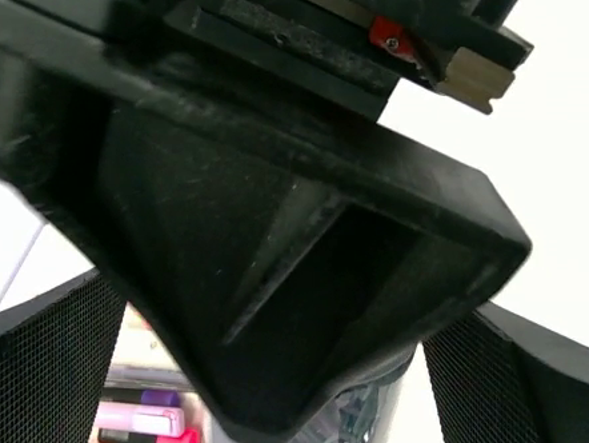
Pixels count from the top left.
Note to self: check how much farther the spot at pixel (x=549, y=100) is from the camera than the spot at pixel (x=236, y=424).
327mm
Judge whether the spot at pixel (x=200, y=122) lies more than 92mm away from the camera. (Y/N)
N
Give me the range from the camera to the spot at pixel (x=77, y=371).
120mm
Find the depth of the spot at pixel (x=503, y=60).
70mm
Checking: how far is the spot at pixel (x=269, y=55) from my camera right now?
94mm
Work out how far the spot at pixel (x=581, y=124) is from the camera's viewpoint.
418mm
